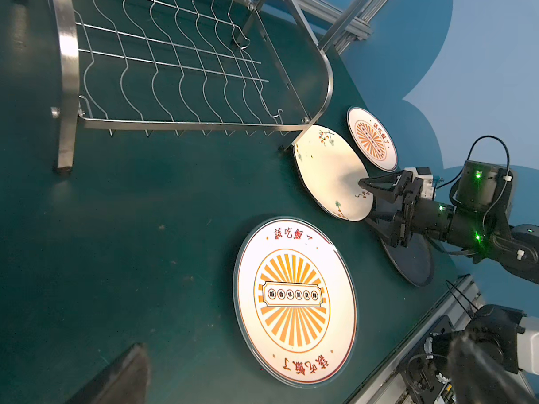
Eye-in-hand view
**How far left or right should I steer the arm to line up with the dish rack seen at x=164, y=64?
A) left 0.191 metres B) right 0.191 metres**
A) left 0.191 metres

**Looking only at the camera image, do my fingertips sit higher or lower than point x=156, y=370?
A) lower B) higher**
B) higher

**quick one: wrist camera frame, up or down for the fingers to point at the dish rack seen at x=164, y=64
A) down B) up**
B) up

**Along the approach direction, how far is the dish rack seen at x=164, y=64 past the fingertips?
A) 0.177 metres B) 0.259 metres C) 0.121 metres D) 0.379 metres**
D) 0.379 metres

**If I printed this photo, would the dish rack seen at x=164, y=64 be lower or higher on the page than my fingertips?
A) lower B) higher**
B) higher

